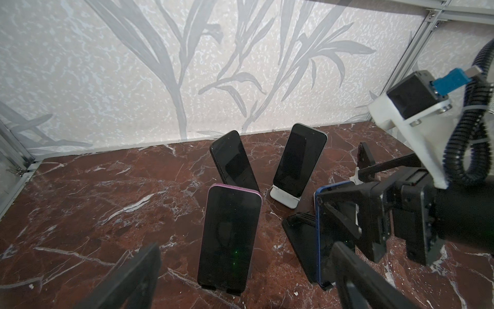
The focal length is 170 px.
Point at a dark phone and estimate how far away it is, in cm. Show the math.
Location: (306, 143)
Edge pixels: (284, 191), (312, 128)
Size in the image = √((312 − 284)² + (191 − 128)²) = 69 px
True size ≈ 14.5 cm
Distance from the camera = focal length × true size / size in the image = 170 × 14.5 / 69 = 35.7 cm
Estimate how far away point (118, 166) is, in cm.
43.3
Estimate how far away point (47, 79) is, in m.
0.371
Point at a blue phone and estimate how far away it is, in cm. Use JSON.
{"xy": [326, 235], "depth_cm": 25.8}
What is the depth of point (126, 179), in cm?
40.9
